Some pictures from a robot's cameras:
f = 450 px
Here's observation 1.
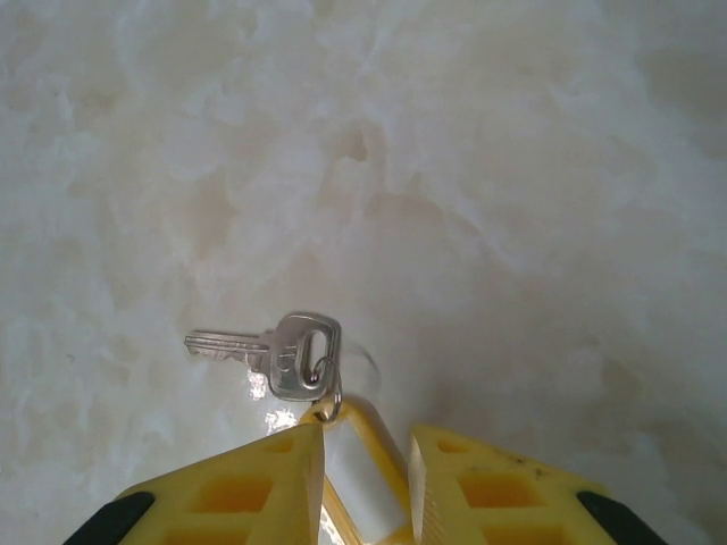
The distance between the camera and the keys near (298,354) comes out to 13.1 centimetres.
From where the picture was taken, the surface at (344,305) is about 12.9 centimetres away.
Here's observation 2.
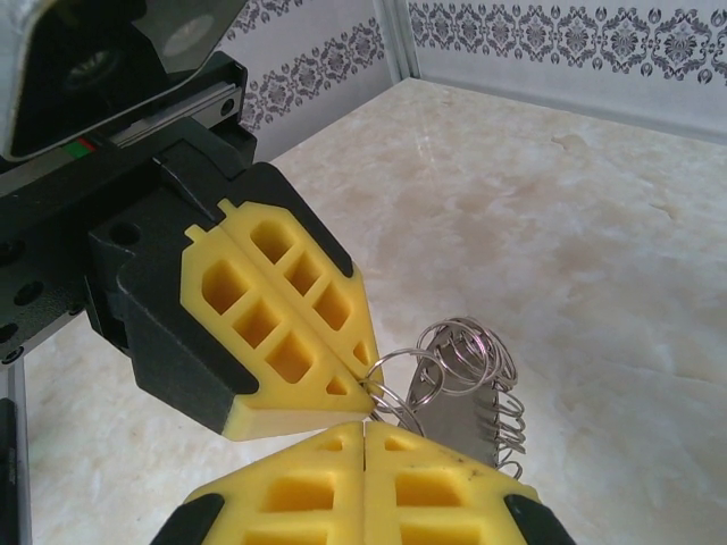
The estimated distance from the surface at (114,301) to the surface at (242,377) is 4.2 centimetres.
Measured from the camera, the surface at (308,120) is 77.4 centimetres away.
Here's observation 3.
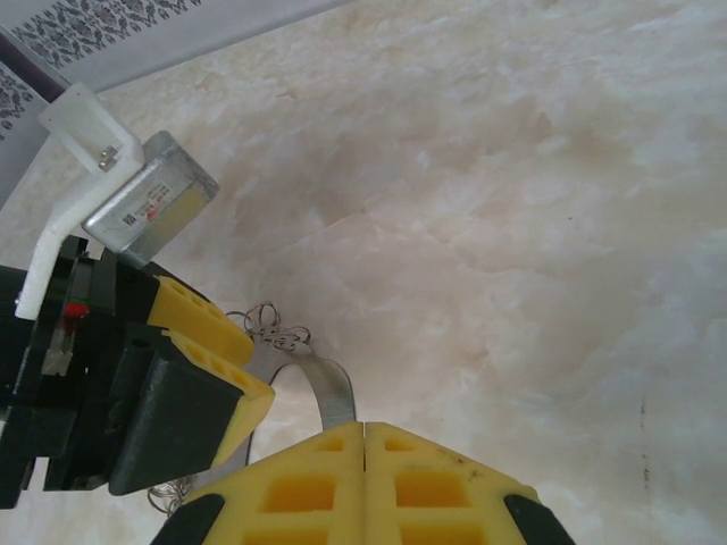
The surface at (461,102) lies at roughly 30.4 centimetres from the camera.
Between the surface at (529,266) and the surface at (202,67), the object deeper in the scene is the surface at (202,67).
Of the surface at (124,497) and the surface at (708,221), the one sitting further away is the surface at (124,497).
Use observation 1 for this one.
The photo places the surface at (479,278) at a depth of 11.8 centimetres.
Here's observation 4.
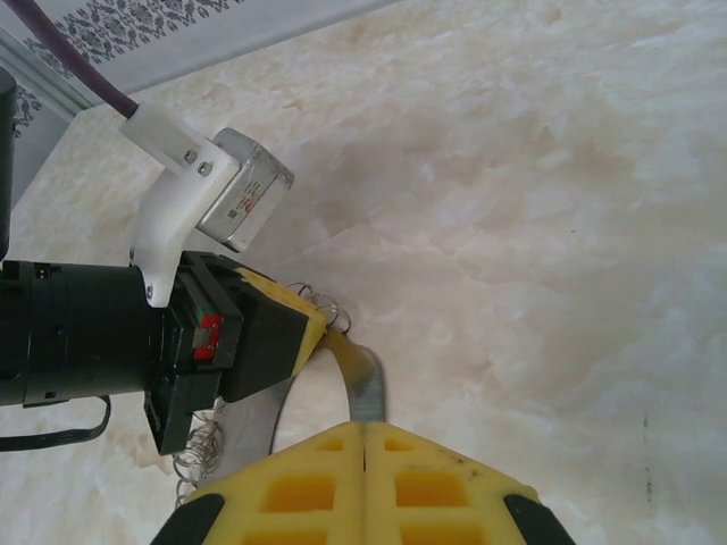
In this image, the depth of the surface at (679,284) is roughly 19.7 centimetres.
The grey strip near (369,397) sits 24.1 centimetres from the camera.
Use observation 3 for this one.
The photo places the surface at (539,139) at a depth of 26.0 centimetres.
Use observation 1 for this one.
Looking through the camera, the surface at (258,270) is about 14.0 centimetres away.
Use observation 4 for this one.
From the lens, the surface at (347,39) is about 43.4 centimetres away.
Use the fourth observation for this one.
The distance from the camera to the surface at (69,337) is 16.6 centimetres.
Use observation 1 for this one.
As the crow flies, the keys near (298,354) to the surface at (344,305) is 2.0 centimetres.
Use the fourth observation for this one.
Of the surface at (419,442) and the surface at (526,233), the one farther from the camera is the surface at (526,233).
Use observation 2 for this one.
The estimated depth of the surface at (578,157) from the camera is 49.5 centimetres.
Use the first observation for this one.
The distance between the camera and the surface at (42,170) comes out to 18.3 centimetres.
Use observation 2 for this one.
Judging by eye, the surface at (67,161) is 9.8 centimetres from the camera.
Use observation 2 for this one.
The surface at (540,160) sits 51.0 centimetres from the camera.
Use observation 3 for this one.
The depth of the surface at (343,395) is 24.4 centimetres.
